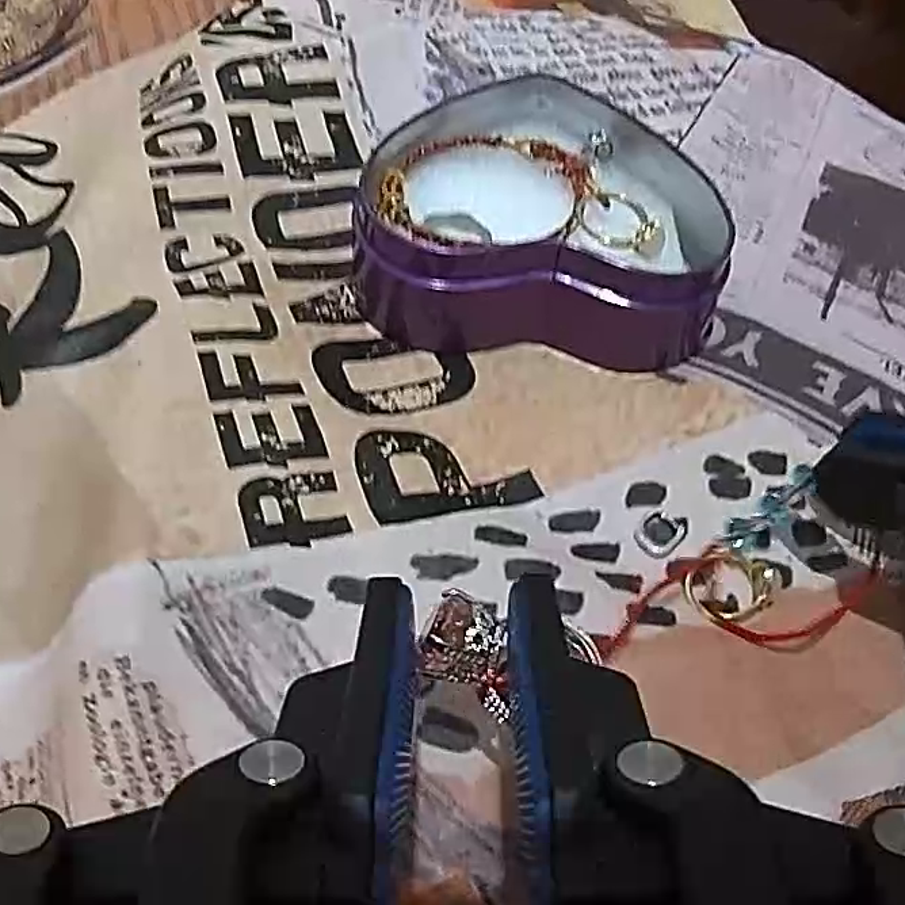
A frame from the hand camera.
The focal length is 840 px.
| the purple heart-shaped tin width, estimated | 3.9 in |
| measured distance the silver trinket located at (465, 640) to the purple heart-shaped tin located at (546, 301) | 3.6 in |
